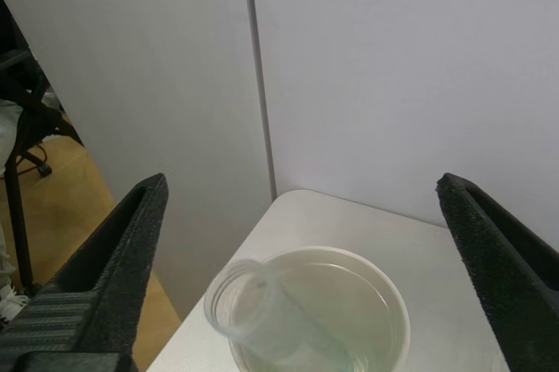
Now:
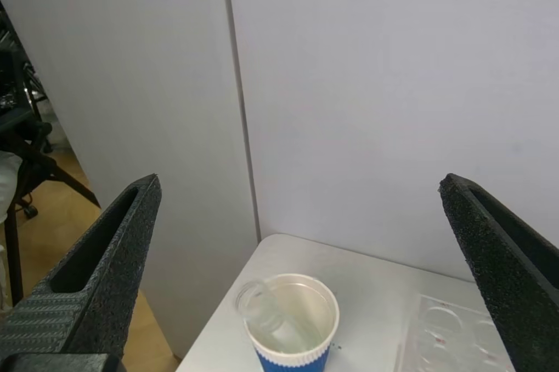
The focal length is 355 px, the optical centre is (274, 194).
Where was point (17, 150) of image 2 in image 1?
[16, 99]
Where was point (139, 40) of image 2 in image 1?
out of view
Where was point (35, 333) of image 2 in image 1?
on the gripper
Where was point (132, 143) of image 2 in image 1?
[113, 69]
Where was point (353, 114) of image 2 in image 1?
out of view
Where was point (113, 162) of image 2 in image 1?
[97, 100]
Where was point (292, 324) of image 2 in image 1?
[312, 332]
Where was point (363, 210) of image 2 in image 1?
[428, 152]
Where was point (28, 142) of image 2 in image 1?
[29, 91]
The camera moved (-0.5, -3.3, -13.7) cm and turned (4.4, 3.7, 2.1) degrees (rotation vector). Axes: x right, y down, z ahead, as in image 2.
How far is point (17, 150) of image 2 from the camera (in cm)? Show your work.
In image 1: (16, 99)
Lens distortion: small
With the camera's turn undone = (16, 99) rotated by (-4.4, -3.7, -2.1) degrees = (-19, 134)
Shift in x = -19 - 17 = -36 px
Pixels from centre = -19 - 274 = -293 px
Depth = (focal length * move right - pixels from centre * move ahead) / shift = (355 * (-0.5) - (-293) * (-13.7)) / (-36) = (-177.5 - 4014.1) / (-36) = -4191.6 / (-36) = 116.4 cm
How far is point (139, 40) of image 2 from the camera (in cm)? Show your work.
In image 1: out of view, so can't triangulate
Depth by eye ~ 42.2 cm
